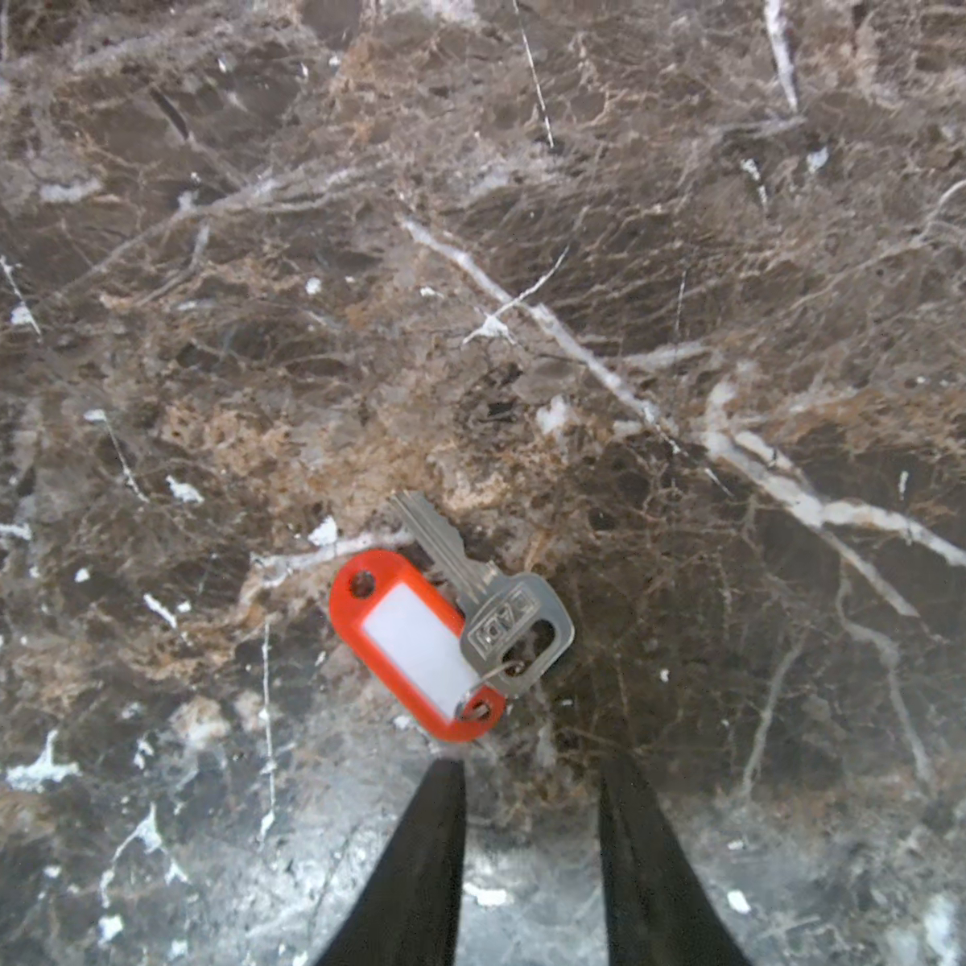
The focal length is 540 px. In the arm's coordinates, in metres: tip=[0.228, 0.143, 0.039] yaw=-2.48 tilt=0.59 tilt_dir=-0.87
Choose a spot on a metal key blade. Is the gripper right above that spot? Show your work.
Metal key blade: at (431, 528)
Spot straight below the gripper: (540, 730)
Error right in the image ≈ -0.027 m
Error up in the image ≈ 0.044 m
Image right, in the arm's axes = (cos(yaw), sin(yaw)) = (cos(-2.48), sin(-2.48)) = (-0.789, -0.614)
Image up, in the arm's axes = (-sin(yaw), cos(yaw)) = (0.614, -0.789)
Move = error right · image right + error up · image up = -0.027 · (-0.789, -0.614) + 0.044 · (0.614, -0.789) = (0.048, -0.018) m
Goal = tip + move = (0.228, 0.143) + (0.048, -0.018) = (0.276, 0.125) m
Length of the move = √(0.048² + (-0.018)²) = 0.051 m
Lined up (within 0.02 m)? 0.051 ≥ 0.02, so no
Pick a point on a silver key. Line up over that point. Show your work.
Silver key: at (505, 605)
Spot straight below the gripper: (540, 730)
Error right in the image ≈ -0.008 m
Error up in the image ≈ 0.027 m
Image right, in the arm's axes = (cos(yaw), sin(yaw)) = (cos(-2.48), sin(-2.48)) = (-0.789, -0.614)
Image up, in the arm's axes = (-sin(yaw), cos(yaw)) = (0.614, -0.789)
Move = error right · image right + error up · image up = -0.008 · (-0.789, -0.614) + 0.027 · (0.614, -0.789) = (0.023, -0.016) m
Goal = tip + move = (0.228, 0.143) + (0.023, -0.016) = (0.251, 0.127) m
Length of the move = √(0.023² + (-0.016)²) = 0.028 m
Lined up to begin with (within 0.02 m)? 0.028 ≥ 0.02, so no
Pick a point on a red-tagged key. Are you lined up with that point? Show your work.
Red-tagged key: at (398, 625)
Spot straight below the gripper: (540, 730)
Error right in the image ≈ -0.033 m
Error up in the image ≈ 0.022 m
Image right, in the arm's axes = (cos(yaw), sin(yaw)) = (cos(-2.48), sin(-2.48)) = (-0.789, -0.614)
Image up, in the arm's axes = (-sin(yaw), cos(yaw)) = (0.614, -0.789)
Move = error right · image right + error up · image up = -0.033 · (-0.789, -0.614) + 0.022 · (0.614, -0.789) = (0.040, 0.003) m
Goal = tip + move = (0.228, 0.143) + (0.040, 0.003) = (0.268, 0.146) m
Length of the move = √(0.040² + 0.003²) = 0.040 m
Lined up (within 0.02 m)? 0.040 ≥ 0.02, so no
